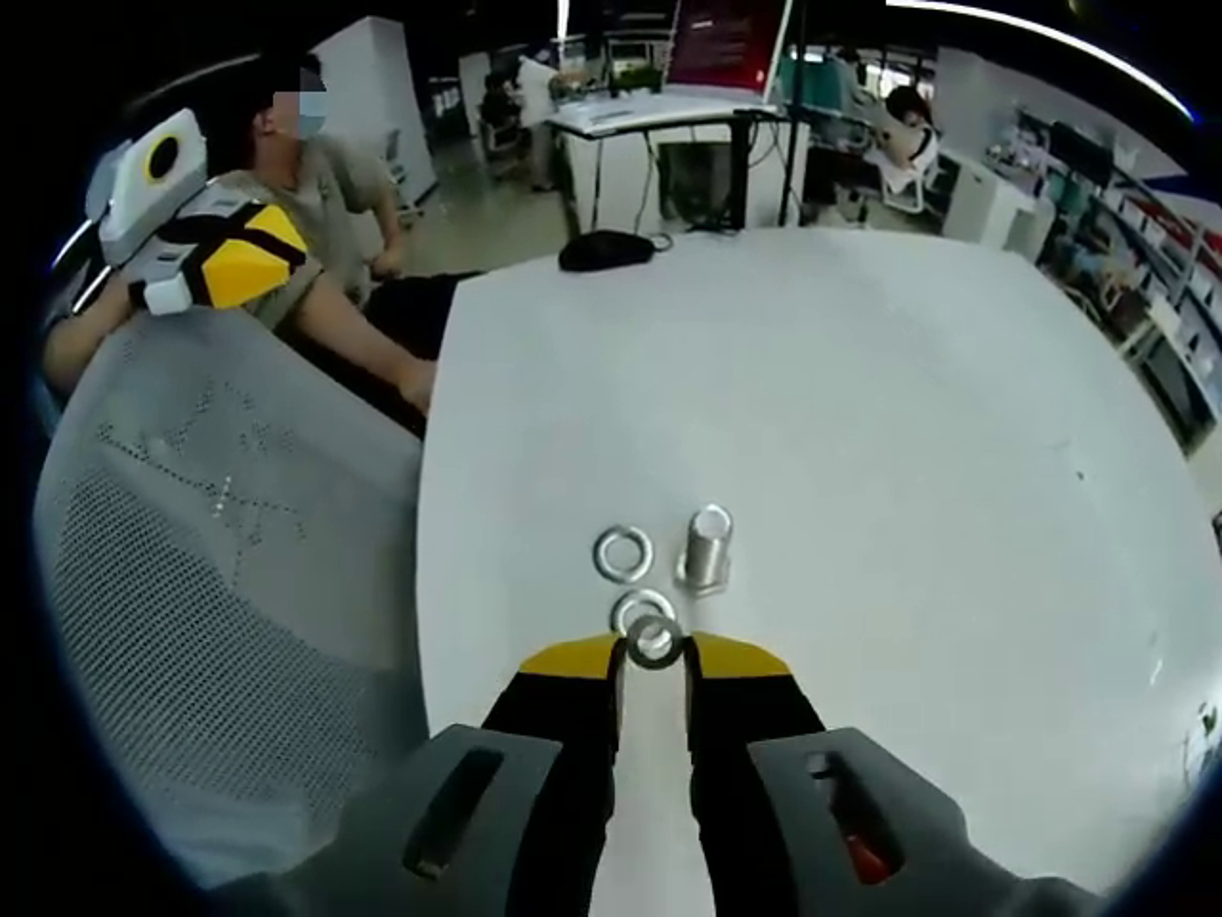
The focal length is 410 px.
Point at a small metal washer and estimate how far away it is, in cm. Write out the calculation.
Position in the image: (621, 533)
Endpoints: (594, 554), (652, 554)
Span in the image = 652 - 594 = 58 px
True span ~ 3.4 cm
Depth = focal length * true span / span in the image = 410 * 3.4 / 58 = 24.0 cm
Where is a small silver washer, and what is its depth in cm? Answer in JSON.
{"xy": [655, 602], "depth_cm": 21.2}
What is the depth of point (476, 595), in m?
0.22
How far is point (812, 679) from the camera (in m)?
0.18
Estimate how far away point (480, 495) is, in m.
0.26
